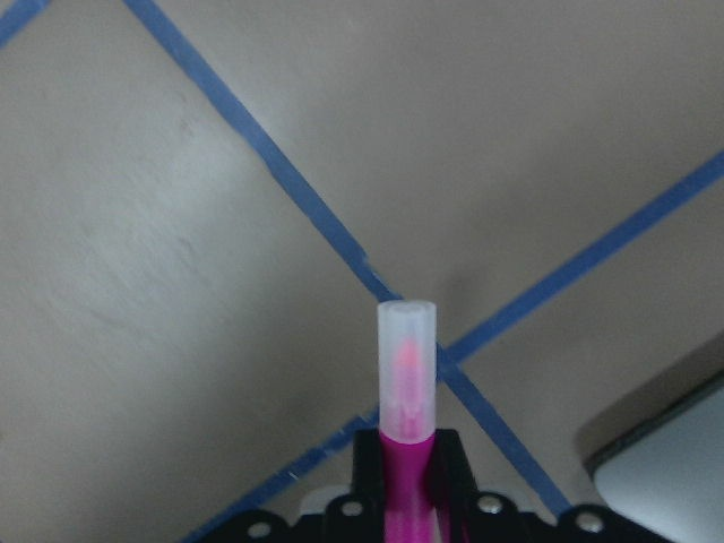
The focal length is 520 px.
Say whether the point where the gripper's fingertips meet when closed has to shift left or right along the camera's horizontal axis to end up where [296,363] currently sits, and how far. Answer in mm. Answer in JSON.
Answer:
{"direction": "left", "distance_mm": 44}

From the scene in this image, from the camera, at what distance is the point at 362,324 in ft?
0.778

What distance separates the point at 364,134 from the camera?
0.729ft

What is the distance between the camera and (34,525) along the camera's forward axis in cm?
26.1

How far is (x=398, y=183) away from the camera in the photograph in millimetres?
226

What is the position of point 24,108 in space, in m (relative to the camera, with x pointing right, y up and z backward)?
(-0.146, 0.071, -0.224)

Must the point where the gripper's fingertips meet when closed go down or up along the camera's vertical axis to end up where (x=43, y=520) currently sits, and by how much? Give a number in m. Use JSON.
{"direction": "down", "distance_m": 0.066}

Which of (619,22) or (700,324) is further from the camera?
(700,324)

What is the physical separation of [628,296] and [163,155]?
8.35 inches

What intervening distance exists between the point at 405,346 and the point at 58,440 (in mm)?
204

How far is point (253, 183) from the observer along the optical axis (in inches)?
8.95

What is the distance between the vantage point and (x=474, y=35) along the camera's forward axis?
0.214m

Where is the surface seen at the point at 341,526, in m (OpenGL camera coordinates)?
(-0.005, -0.052, -0.107)

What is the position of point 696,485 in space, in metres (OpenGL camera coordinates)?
(0.151, -0.097, -0.239)

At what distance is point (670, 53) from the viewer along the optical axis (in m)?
0.213

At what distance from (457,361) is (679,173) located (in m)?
0.124

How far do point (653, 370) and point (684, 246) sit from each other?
5.7cm

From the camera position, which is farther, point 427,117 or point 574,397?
point 574,397

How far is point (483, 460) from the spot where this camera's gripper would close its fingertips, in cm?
10.3

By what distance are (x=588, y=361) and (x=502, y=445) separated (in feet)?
0.182

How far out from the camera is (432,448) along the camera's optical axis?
0.472 ft

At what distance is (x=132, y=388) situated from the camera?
246 mm

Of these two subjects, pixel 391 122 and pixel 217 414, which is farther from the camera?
pixel 217 414

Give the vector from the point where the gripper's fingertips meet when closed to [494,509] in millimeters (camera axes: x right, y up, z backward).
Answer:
(15, 7, 49)

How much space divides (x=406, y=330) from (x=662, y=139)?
0.513 feet
